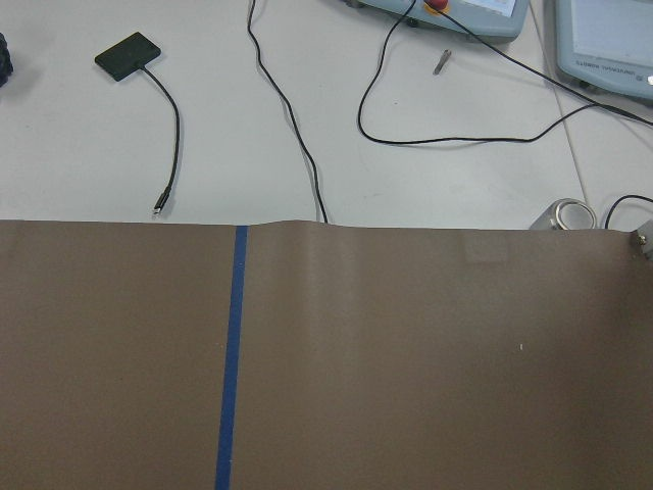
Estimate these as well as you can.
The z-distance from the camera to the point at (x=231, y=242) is 415 millimetres.
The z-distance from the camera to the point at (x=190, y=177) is 564 millimetres.
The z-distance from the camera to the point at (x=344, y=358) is 379 millimetres.
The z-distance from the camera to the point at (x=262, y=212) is 552 millimetres.
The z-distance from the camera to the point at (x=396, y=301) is 403 millimetres.
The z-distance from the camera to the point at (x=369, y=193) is 574 millimetres.
